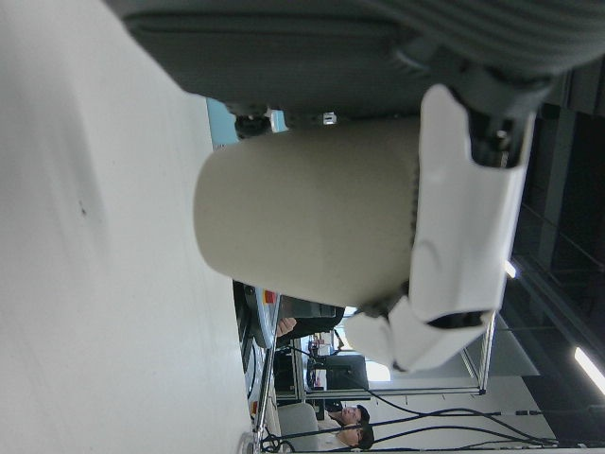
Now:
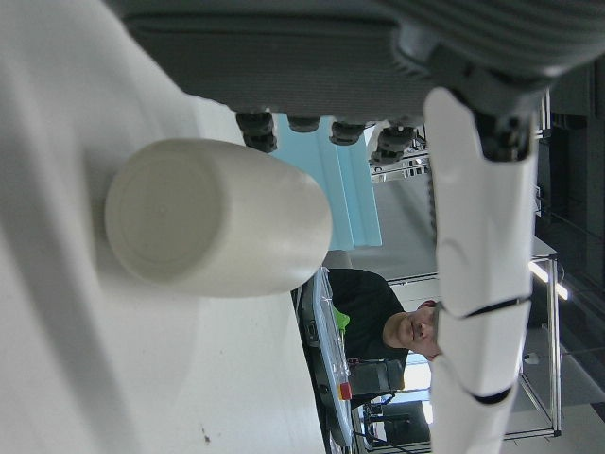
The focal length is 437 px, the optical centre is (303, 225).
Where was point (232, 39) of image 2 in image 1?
on the gripper
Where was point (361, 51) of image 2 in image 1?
on the gripper
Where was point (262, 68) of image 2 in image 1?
on the gripper
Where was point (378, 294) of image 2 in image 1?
hidden
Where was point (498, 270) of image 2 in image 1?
moved
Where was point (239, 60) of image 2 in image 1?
on the gripper
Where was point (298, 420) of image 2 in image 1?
[206, 286]
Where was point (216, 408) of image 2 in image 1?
[102, 200]
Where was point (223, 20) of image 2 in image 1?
on the gripper
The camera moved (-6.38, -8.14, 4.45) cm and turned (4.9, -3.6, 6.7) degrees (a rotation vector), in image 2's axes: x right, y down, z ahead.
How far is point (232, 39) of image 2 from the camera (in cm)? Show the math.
Match in image 1: it moves with the camera, so can't triangulate
Depth by eye ≈ 7.8 cm
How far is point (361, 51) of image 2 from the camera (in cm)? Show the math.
Match in image 1: it moves with the camera, so can't triangulate
Depth by eye ≈ 7.9 cm
